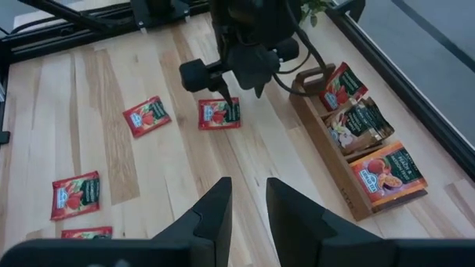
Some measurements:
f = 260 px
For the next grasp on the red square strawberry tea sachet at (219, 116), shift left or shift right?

Left

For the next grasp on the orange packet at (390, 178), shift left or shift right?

Right

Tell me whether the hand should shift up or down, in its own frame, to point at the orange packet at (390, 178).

Down

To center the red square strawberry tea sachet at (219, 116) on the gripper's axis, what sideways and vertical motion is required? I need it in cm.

2.1 cm to the left, 6.2 cm down

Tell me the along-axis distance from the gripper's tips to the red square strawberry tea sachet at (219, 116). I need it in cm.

35.6 cm

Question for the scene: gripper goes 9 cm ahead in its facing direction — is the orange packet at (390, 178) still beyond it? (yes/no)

Yes

